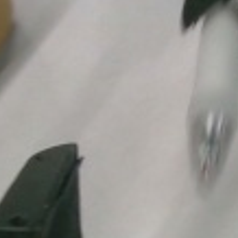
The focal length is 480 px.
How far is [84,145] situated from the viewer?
0.647 feet

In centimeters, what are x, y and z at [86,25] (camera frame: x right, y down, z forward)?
(-1.5, -4.3, 22.5)

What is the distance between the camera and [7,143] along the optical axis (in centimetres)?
19.9

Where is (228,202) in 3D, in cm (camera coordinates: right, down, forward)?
(4.3, 3.3, 18.4)

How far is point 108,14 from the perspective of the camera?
8.93 inches

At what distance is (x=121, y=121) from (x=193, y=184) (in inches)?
1.60

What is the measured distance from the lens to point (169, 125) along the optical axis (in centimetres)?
20.0

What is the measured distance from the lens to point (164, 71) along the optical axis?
8.34 inches

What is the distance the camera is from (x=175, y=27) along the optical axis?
0.222m

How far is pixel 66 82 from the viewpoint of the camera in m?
0.211

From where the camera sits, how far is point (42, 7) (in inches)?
9.05

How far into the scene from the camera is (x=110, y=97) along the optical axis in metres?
0.207

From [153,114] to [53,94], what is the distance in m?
0.044

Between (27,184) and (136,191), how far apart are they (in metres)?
0.107

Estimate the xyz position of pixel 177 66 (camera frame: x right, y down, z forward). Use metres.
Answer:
(0.026, -0.023, 0.213)

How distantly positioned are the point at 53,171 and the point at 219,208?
0.110 meters
